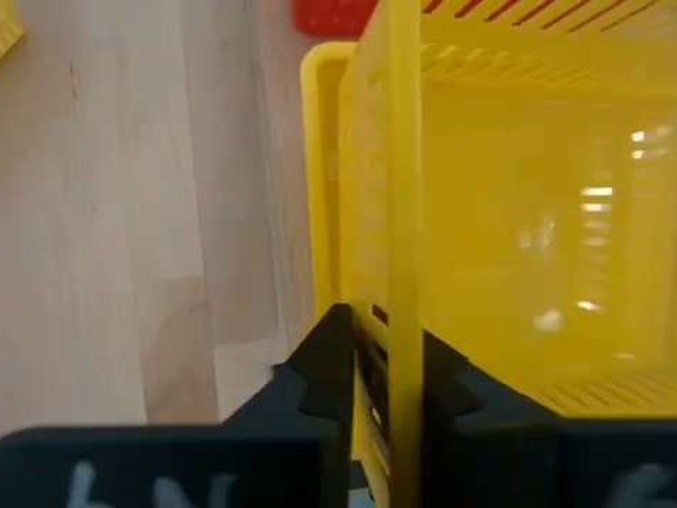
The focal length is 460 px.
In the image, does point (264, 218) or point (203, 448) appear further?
point (264, 218)

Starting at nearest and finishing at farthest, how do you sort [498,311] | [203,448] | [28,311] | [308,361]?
[203,448] → [308,361] → [498,311] → [28,311]

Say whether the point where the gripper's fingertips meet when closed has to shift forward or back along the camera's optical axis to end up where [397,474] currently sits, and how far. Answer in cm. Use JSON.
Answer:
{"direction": "back", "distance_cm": 3.4}

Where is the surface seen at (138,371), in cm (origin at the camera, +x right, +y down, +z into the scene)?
(-13.1, 7.7, 29.5)

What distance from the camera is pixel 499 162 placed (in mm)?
192

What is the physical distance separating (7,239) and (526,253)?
304 millimetres

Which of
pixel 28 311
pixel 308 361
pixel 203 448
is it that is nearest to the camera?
pixel 203 448

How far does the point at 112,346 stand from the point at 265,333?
100 mm

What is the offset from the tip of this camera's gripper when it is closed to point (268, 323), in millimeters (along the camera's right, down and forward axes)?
(-54, 30, 209)

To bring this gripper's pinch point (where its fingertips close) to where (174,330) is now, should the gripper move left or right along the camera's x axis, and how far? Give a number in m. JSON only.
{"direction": "left", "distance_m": 0.116}

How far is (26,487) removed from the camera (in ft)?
0.12

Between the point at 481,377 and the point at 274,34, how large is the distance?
0.32m

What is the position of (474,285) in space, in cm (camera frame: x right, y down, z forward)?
(5.6, 1.3, 19.3)

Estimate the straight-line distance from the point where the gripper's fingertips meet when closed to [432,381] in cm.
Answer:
4.0

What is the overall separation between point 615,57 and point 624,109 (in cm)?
3.8

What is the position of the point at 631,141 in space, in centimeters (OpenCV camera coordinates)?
(13.4, -5.1, 21.5)

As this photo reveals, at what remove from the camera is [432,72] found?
0.572 feet

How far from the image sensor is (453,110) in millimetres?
183

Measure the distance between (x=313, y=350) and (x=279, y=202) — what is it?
25.6cm

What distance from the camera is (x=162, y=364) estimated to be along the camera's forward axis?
11.77 inches

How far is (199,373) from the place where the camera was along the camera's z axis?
0.30m

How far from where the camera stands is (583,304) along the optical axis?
216 mm

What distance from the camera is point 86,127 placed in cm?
29.9

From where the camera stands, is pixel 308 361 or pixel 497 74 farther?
pixel 497 74

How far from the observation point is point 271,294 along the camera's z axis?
0.32 metres

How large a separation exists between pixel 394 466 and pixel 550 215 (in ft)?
0.54

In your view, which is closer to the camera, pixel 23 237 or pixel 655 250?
pixel 655 250
